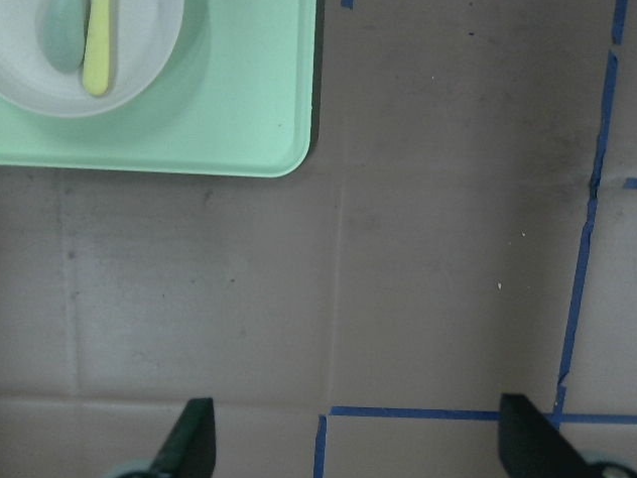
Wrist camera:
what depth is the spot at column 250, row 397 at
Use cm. 45.8 cm
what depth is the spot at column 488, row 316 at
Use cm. 44.9 cm
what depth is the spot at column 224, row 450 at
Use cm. 46.6 cm
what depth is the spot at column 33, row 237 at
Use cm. 42.2 cm
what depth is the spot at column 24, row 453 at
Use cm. 46.1 cm
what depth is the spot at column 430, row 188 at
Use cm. 42.6 cm
